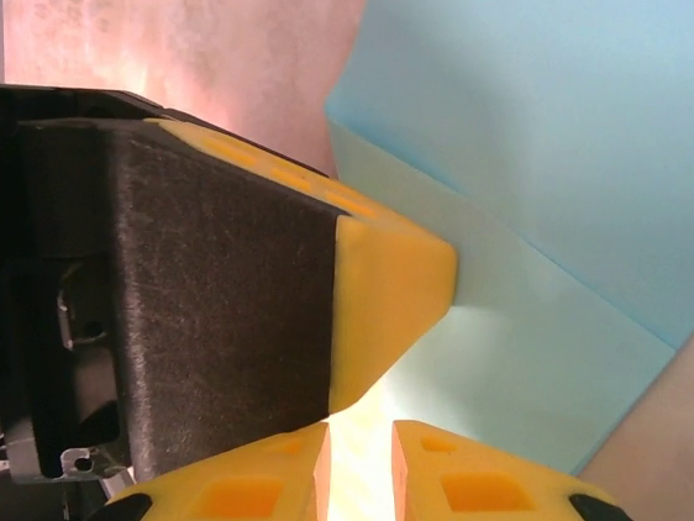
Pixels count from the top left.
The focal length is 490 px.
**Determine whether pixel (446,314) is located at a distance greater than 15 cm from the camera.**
No.

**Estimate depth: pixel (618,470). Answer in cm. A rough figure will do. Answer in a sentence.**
The distance from the camera to pixel (618,470) is 8 cm.

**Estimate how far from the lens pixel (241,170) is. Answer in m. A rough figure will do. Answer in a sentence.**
Pixel (241,170) appears at a camera distance of 0.07 m.

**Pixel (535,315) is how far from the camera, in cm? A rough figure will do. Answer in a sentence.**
In this image, the depth of pixel (535,315) is roughly 9 cm.

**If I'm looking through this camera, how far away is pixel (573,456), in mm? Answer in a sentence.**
Pixel (573,456) is at a depth of 91 mm.

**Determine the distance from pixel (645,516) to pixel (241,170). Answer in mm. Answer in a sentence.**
The Euclidean distance from pixel (645,516) to pixel (241,170) measures 89 mm.

